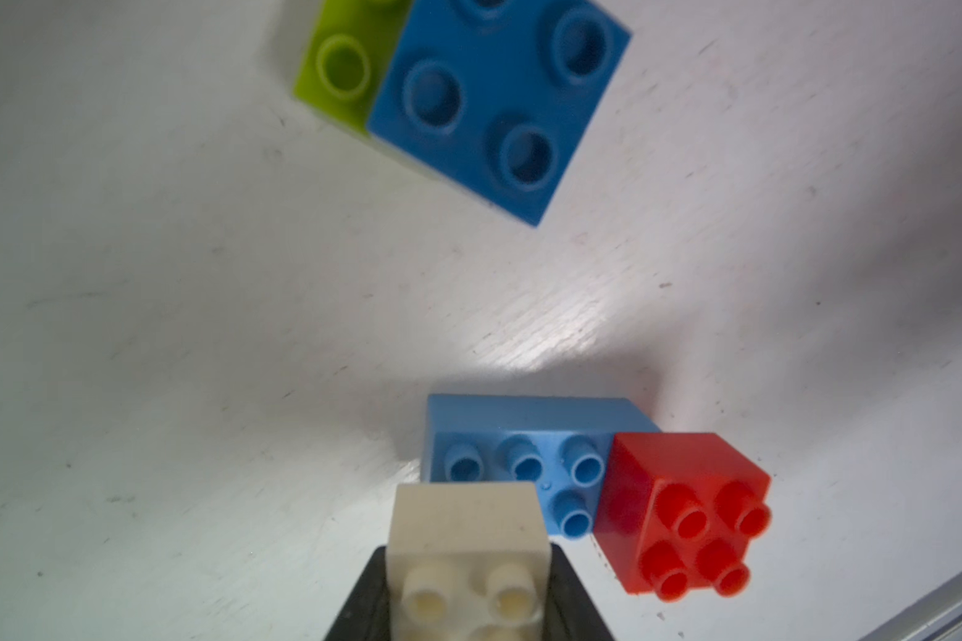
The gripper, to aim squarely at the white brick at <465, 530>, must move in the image up.
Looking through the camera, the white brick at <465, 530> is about 3.2 inches away.
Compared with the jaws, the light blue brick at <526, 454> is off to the right.
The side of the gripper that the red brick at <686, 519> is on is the right.
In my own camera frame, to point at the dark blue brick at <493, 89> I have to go up.
